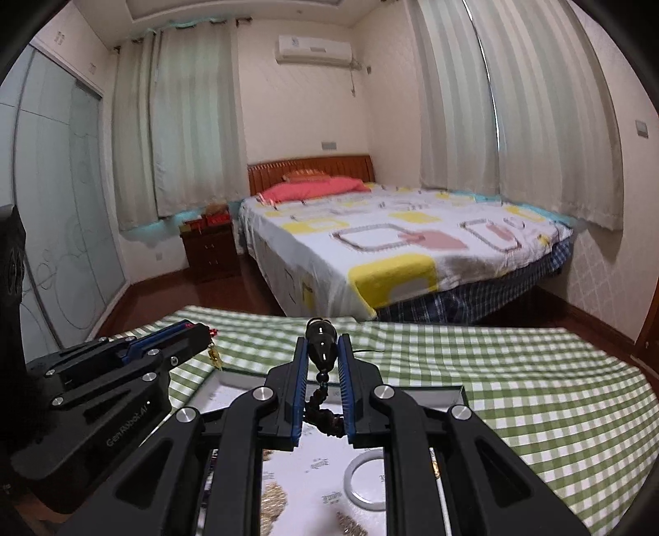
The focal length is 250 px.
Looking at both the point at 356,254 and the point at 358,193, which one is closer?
the point at 356,254

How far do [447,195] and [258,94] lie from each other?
201.2 centimetres

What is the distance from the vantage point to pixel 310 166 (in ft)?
7.874

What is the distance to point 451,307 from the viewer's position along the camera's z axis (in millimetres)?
570

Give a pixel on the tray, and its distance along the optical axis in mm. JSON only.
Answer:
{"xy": [436, 393], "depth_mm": 252}

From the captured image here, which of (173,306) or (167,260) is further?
(167,260)

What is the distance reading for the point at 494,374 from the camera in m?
0.284

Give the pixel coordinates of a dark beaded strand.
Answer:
(322, 344)

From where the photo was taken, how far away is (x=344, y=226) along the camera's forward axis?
0.840 meters

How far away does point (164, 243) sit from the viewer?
2110 millimetres

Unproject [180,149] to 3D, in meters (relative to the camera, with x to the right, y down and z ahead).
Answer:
(-1.284, -1.212, 1.798)

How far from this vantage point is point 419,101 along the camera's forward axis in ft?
5.075

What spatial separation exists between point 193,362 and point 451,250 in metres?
0.632

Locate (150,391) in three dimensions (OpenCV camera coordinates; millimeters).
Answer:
(-63, 40, 71)

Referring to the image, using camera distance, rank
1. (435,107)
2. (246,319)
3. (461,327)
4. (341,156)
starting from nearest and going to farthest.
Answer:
(461,327) < (246,319) < (435,107) < (341,156)

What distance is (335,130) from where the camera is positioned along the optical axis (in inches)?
94.72

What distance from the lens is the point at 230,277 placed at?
6.886 feet

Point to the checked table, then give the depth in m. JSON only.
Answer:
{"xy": [515, 371], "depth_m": 0.285}

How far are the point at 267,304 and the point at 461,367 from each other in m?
1.404

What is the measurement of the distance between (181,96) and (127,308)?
6.517ft
